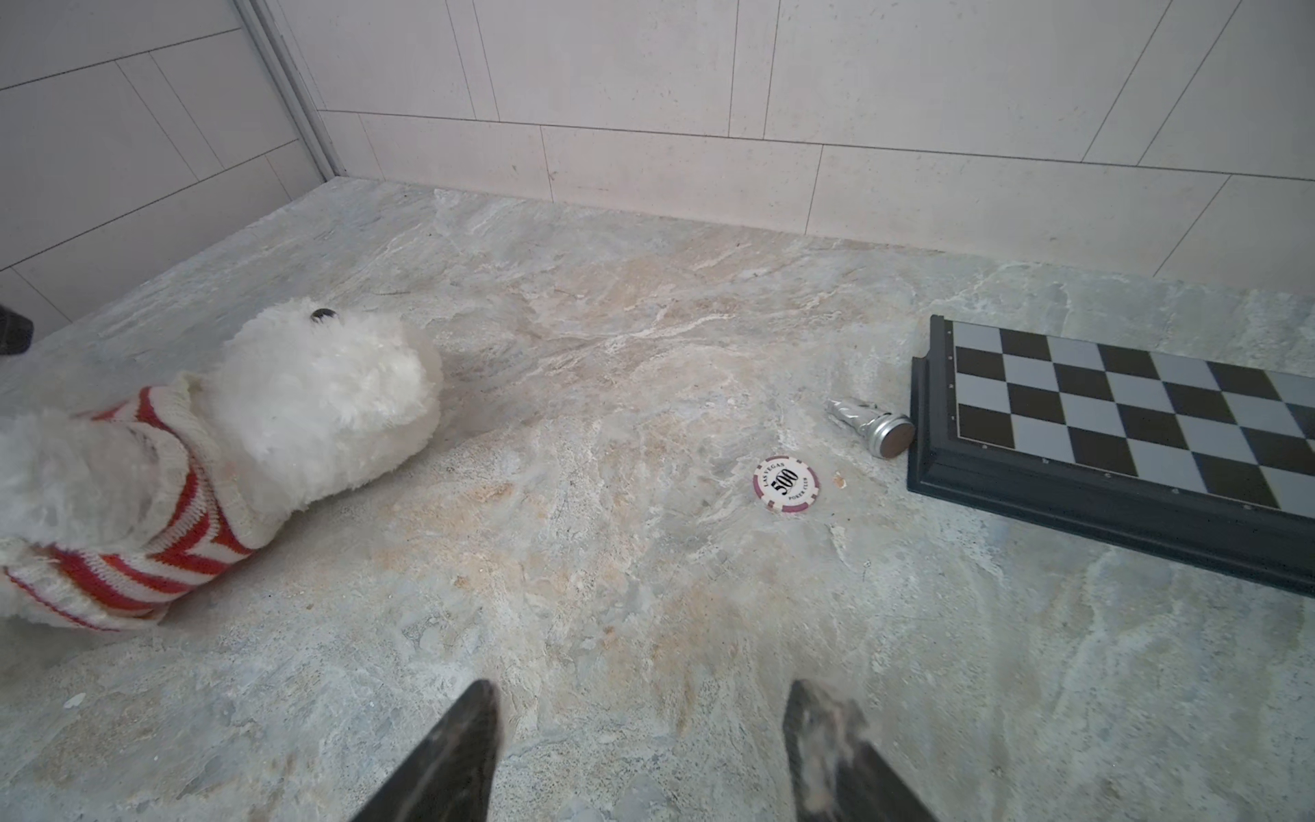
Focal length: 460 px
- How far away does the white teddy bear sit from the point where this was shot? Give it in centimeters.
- around 20.7 centimeters
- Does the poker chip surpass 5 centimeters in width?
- no
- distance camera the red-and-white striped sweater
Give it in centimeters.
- around 22.4 centimeters
